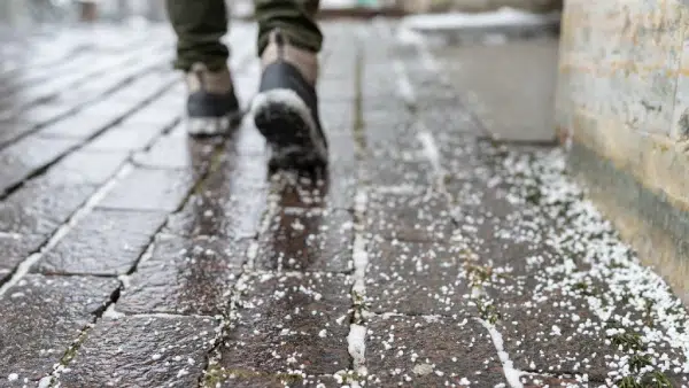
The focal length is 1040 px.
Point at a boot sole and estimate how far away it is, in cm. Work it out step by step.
Location: (288, 130)
Endpoints: (263, 92), (314, 165)
Apparent size = √((314 − 263)² + (165 − 92)²) = 89 px
True size ≈ 15.5 cm
Distance = focal length × true size ÷ apparent size = 1040 × 15.5 ÷ 89 = 181.1 cm
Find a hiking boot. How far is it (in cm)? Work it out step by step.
Location: (289, 106)
Endpoints: (279, 31), (299, 167)
Apparent size = √((299 − 279)² + (167 − 31)²) = 137 px
True size ≈ 24.0 cm
Distance = focal length × true size ÷ apparent size = 1040 × 24.0 ÷ 137 = 182.2 cm
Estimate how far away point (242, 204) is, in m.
1.753
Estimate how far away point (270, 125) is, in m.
1.793
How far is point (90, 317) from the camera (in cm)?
139.0
